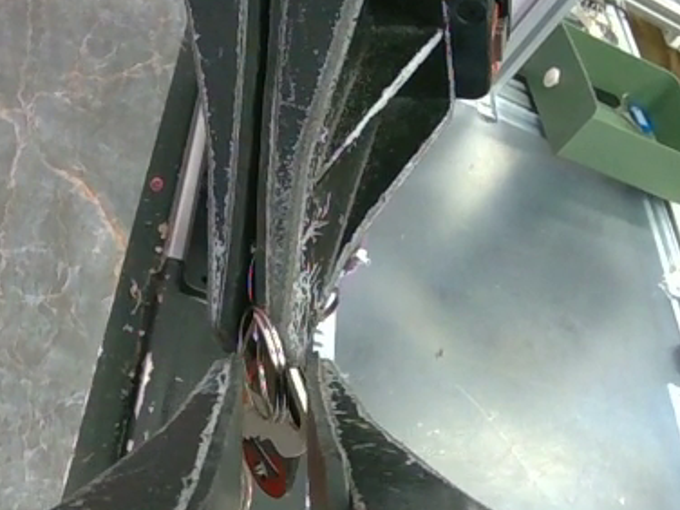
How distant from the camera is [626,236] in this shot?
834 millimetres

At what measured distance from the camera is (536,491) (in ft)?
1.86

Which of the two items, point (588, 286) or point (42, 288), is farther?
point (588, 286)

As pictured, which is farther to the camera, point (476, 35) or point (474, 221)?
point (474, 221)

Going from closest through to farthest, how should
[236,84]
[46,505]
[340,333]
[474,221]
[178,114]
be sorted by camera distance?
1. [236,84]
2. [46,505]
3. [340,333]
4. [178,114]
5. [474,221]

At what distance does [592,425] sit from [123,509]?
0.61m

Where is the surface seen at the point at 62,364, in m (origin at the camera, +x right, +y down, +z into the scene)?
(-0.163, 0.064, 0.445)

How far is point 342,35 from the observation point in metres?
0.14

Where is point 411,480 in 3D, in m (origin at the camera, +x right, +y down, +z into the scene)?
(0.008, 0.025, 0.088)

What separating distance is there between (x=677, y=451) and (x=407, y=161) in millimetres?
587

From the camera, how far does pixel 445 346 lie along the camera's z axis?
23.88 inches

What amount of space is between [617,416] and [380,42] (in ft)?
1.85

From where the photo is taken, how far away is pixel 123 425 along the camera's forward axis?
446 millimetres

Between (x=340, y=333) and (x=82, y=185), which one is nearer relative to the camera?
(x=82, y=185)

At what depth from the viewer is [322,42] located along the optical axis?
5.53 inches

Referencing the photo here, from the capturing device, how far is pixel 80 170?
1.751ft

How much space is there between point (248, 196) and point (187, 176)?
0.44m

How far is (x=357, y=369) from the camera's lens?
0.55 metres

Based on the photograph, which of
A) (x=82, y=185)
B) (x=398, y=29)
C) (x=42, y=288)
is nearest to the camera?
(x=398, y=29)

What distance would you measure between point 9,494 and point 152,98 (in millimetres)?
333

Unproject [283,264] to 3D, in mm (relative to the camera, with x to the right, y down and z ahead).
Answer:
(-11, 2, 148)

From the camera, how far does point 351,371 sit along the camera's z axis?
1.793 ft

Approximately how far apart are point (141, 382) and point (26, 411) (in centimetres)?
7.0
